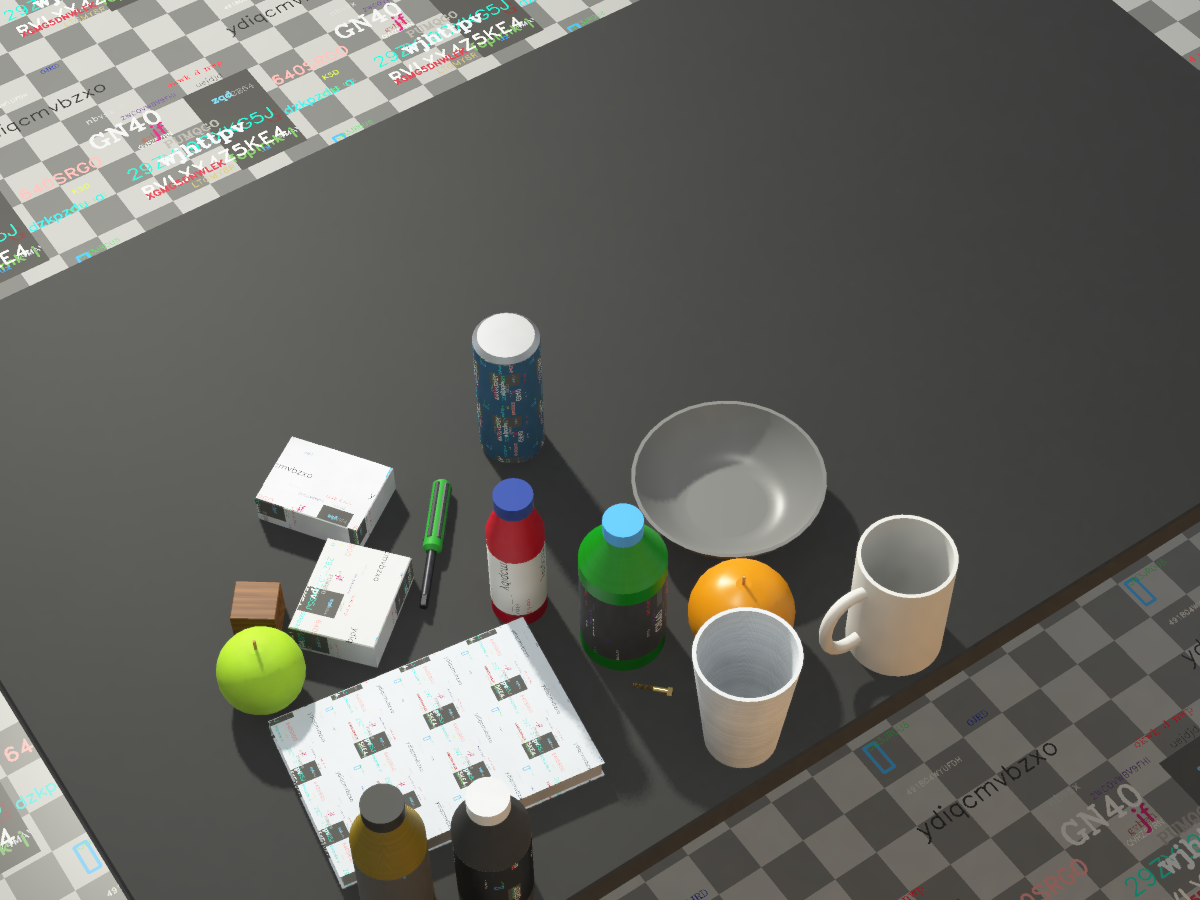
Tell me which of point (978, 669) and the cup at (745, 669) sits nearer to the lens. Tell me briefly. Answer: Between point (978, 669) and the cup at (745, 669), the lens is nearest to the cup at (745, 669).
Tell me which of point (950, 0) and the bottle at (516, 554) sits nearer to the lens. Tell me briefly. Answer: Between point (950, 0) and the bottle at (516, 554), the lens is nearest to the bottle at (516, 554).
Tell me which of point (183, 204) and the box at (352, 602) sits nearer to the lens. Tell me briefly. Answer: Between point (183, 204) and the box at (352, 602), the lens is nearest to the box at (352, 602).
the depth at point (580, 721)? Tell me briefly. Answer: Relative to the camera, point (580, 721) sits at a depth of 167 centimetres.
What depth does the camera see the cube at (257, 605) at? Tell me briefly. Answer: Measured from the camera, the cube at (257, 605) is 171 centimetres away.
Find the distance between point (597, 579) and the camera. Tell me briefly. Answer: From the viewpoint of this photo, point (597, 579) is 164 centimetres away.
